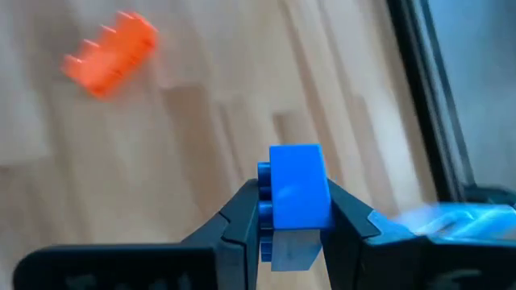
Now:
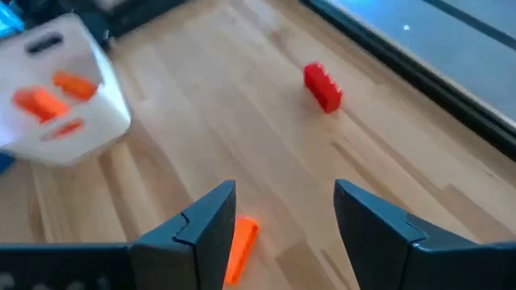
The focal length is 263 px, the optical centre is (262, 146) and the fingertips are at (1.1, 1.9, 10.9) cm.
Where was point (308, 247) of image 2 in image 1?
[206, 95]
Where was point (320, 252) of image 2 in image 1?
[218, 107]
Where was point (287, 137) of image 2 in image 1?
out of view
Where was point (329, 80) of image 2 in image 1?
out of view
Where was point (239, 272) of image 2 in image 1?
[110, 83]
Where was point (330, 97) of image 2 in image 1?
out of view
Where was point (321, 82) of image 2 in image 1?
out of view
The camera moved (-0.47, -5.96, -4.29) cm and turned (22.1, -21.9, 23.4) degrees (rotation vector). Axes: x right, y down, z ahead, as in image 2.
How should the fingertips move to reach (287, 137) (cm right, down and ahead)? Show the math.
In image 1: out of view, so can't triangulate
Depth by eye ~ 34.7 cm
Right of the camera = (x - centre x) * depth / focal length = (287 - 262) * 34.7 / 263 = 3.3 cm
Down from the camera = (y - centre y) * depth / focal length = (137 - 146) * 34.7 / 263 = -1.2 cm
Offset = (right, down, depth) - fingertips = (3.3, -1.2, 34.7) - (1.1, 1.9, 10.9) = (2.2, -3.1, 23.8) cm
Between the fingers? no
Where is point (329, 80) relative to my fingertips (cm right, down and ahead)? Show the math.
In image 1: out of view, so can't triangulate
Depth by eye ~ 34.4 cm
Right of the camera = (x - centre x) * depth / focal length = (329 - 262) * 34.4 / 263 = 8.8 cm
Down from the camera = (y - centre y) * depth / focal length = (80 - 146) * 34.4 / 263 = -8.6 cm
Offset = (right, down, depth) - fingertips = (8.8, -8.6, 34.4) - (1.1, 1.9, 10.9) = (7.7, -10.5, 23.5) cm
Between the fingers? no
